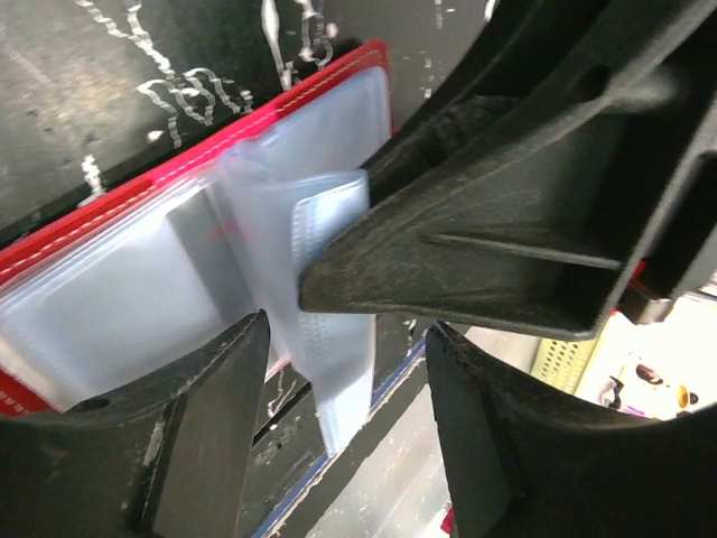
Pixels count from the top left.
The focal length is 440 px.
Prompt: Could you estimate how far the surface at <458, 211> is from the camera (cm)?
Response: ~10.6 centimetres.

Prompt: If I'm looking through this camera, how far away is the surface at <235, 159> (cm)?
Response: ~12.6 centimetres.

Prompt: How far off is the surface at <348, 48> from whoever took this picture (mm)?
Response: ~156 millimetres.

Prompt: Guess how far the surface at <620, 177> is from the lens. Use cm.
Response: ~10.3 centimetres.

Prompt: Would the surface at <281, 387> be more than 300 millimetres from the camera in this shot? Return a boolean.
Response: False

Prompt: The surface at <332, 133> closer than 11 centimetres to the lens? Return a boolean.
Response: False

